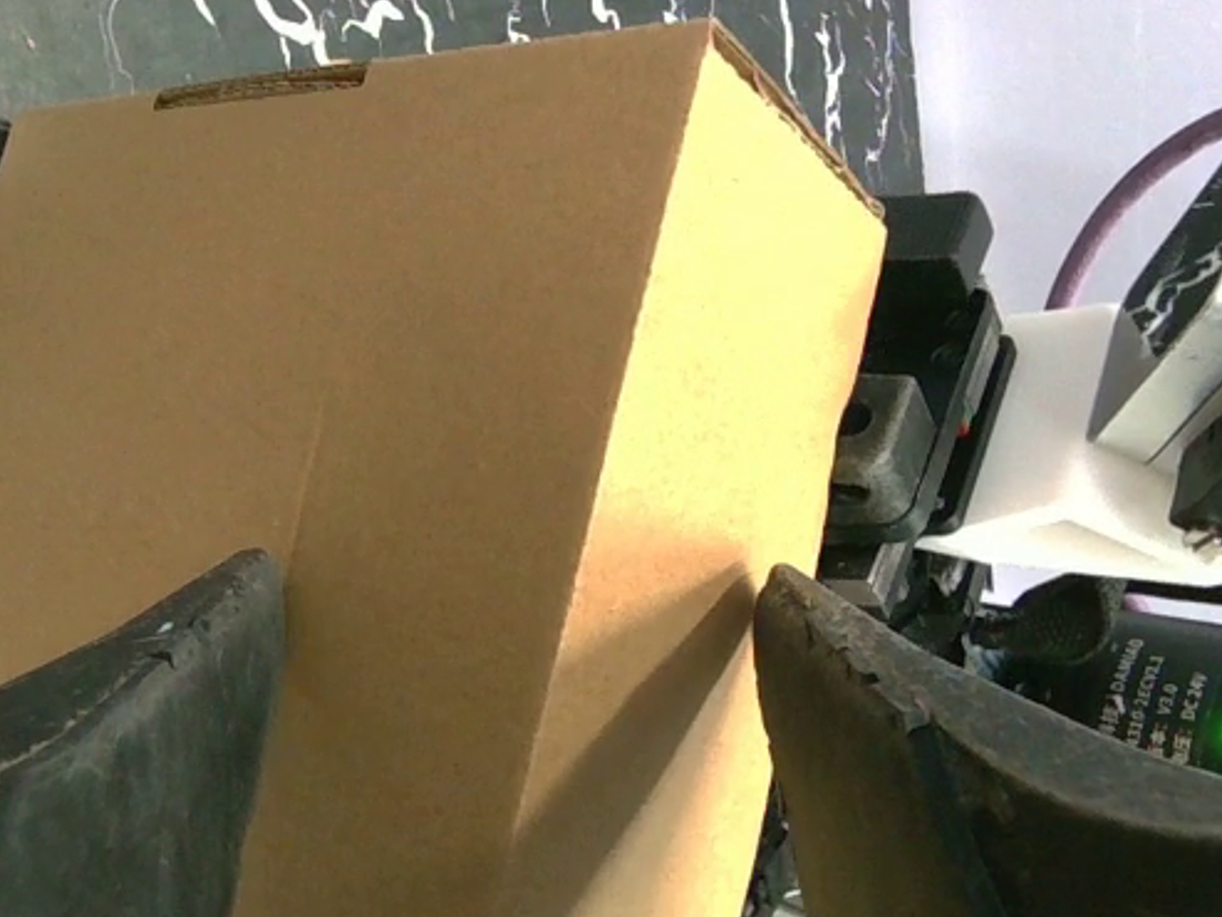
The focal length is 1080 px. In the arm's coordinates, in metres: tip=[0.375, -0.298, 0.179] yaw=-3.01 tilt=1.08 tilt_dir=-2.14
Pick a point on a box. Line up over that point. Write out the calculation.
Box: at (407, 325)
Where the gripper would land: (513, 561)
Error right in the image ≈ -0.010 m
Error up in the image ≈ 0.033 m
Image right, in the arm's axes = (cos(yaw), sin(yaw)) = (cos(-3.01), sin(-3.01)) = (-0.991, -0.131)
Image up, in the arm's axes = (-sin(yaw), cos(yaw)) = (0.131, -0.991)
Move = error right × image right + error up × image up = -0.010 × (-0.991, -0.131) + 0.033 × (0.131, -0.991) = (0.014, -0.031) m
New position = tip + move = (0.375, -0.298) + (0.014, -0.031) = (0.389, -0.329) m
Distance to move = √(0.014² + (-0.031)²) = 0.034 m
Lined up before the move (within 0.02 m)? 0.034 ≥ 0.02, so no
